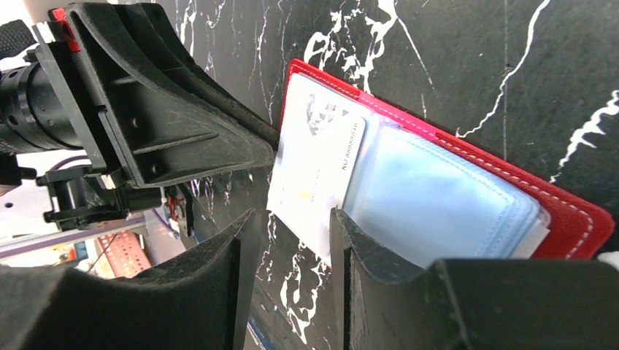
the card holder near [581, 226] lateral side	right
